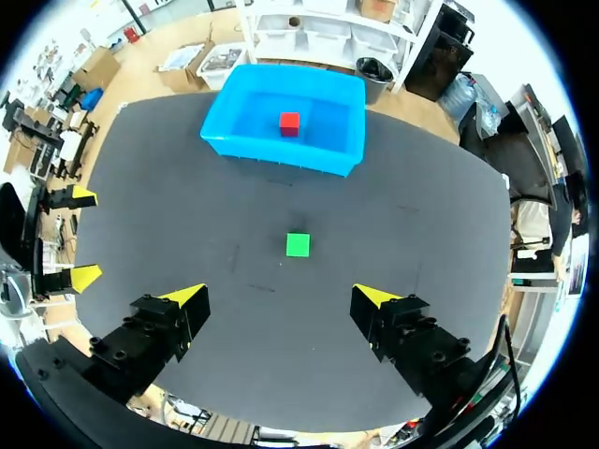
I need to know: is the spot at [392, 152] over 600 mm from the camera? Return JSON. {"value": false}
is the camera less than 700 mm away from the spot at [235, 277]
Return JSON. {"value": true}
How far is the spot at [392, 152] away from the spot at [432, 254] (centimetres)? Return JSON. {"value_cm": 19.4}
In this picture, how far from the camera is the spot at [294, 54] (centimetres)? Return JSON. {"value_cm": 104.6}
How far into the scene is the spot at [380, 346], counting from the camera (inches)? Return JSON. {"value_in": 2.7}
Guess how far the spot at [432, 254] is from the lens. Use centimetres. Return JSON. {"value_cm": 27.0}
